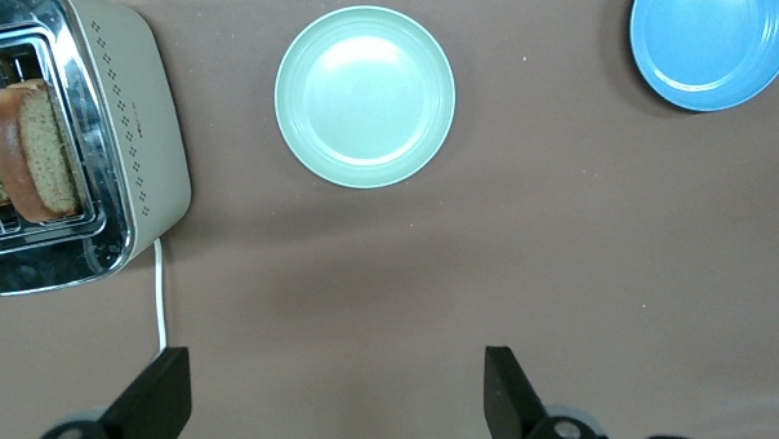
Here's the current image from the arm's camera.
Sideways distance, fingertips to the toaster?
left 9.8 in
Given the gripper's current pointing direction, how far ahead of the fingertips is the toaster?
8.6 in
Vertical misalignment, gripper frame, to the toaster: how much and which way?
up 5.8 in
